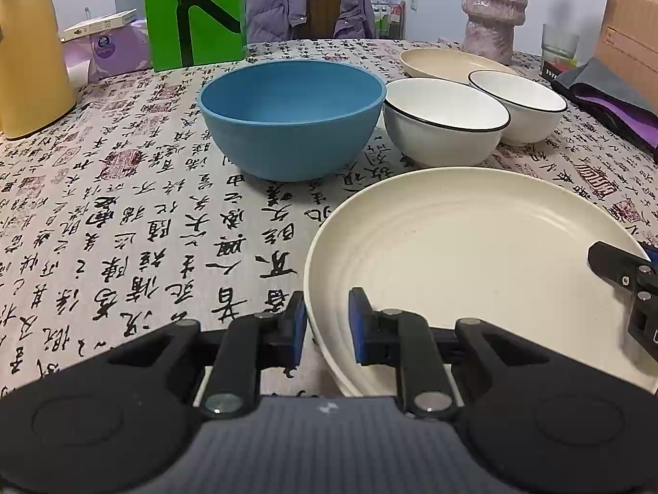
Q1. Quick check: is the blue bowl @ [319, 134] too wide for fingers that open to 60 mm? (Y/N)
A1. Y

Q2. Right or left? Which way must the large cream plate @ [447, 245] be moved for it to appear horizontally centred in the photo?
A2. left

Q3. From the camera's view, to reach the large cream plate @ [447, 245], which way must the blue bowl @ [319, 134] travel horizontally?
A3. right

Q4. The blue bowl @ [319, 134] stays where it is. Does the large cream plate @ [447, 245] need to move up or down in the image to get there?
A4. up

